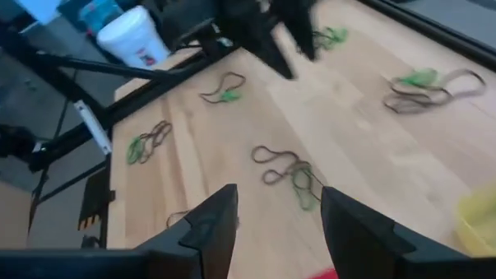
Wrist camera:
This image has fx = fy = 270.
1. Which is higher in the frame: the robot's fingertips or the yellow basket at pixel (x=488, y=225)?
In the frame, the robot's fingertips appear higher than the yellow basket at pixel (x=488, y=225).
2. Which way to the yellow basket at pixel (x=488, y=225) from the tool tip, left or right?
Looks like right.
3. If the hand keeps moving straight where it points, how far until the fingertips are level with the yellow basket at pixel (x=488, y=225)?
The yellow basket at pixel (x=488, y=225) is 154mm ahead.
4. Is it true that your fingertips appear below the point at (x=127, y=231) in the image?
No.
